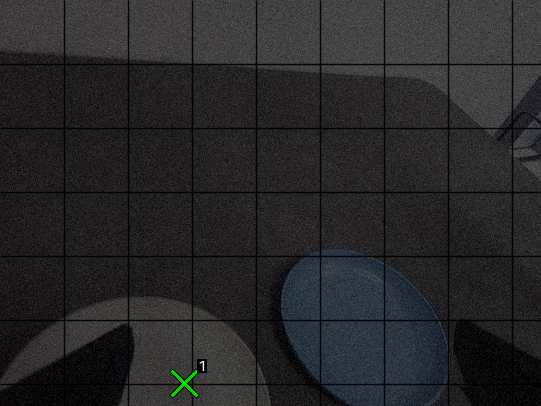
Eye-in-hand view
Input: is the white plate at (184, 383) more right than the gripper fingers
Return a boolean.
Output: False
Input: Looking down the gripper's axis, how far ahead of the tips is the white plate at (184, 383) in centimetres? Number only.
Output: 20.2
